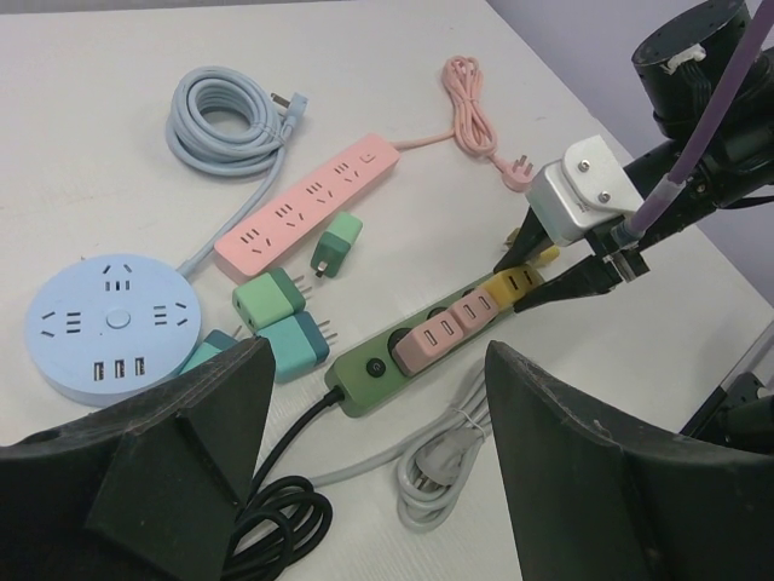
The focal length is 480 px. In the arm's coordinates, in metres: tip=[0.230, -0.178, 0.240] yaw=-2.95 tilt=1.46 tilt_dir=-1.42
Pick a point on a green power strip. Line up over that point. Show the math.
Green power strip: at (367, 372)
Spot straight below the gripper: (276, 480)
Error right in the image ≈ 0.055 m
Error up in the image ≈ 0.080 m
Image right, in the arm's axes = (cos(yaw), sin(yaw)) = (cos(-2.95), sin(-2.95)) = (-0.982, -0.190)
Image up, in the arm's axes = (-sin(yaw), cos(yaw)) = (0.190, -0.982)
Move = error right · image right + error up · image up = 0.055 · (-0.982, -0.190) + 0.080 · (0.190, -0.982) = (-0.039, -0.089) m
Goal = tip + move = (0.230, -0.178) + (-0.039, -0.089) = (0.191, -0.267) m
Length of the move = √((-0.039)² + (-0.089)²) = 0.097 m
Lined up already (within 0.02 m)? 0.097 ≥ 0.02, so no
